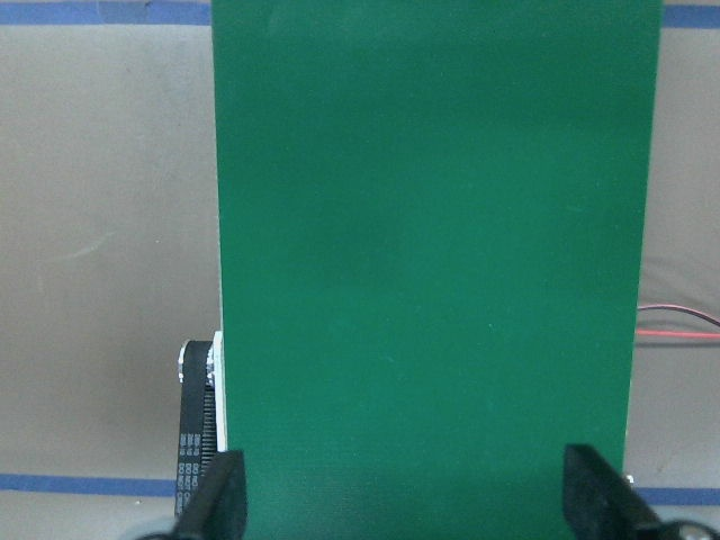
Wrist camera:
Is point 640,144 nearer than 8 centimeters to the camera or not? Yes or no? No.
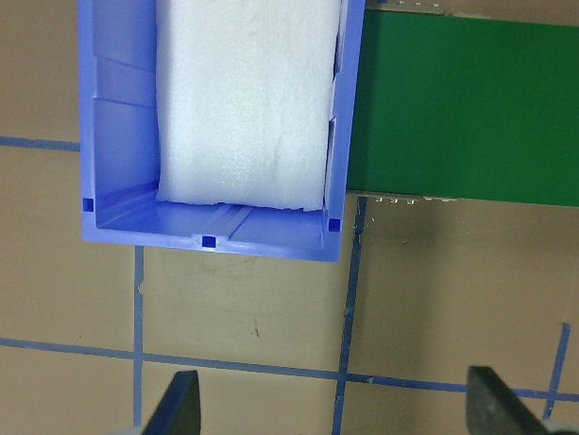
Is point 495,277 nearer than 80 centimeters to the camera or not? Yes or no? Yes.
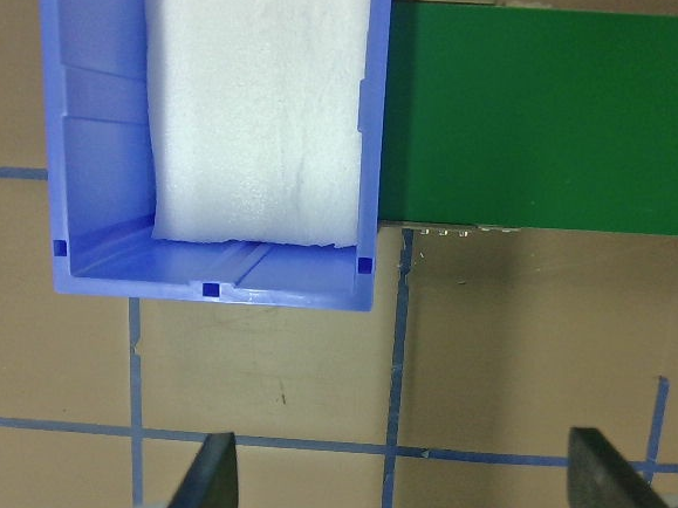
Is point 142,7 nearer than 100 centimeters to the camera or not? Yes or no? Yes.
